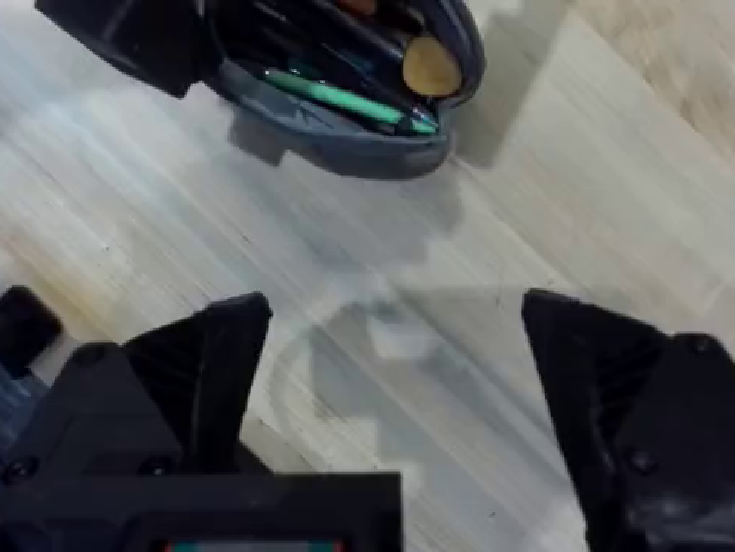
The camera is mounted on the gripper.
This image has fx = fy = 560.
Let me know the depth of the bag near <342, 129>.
Around 12 inches.
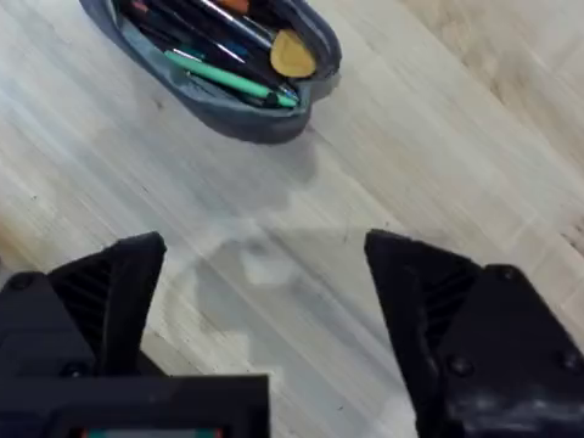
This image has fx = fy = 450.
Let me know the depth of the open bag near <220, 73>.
Around 14 inches.
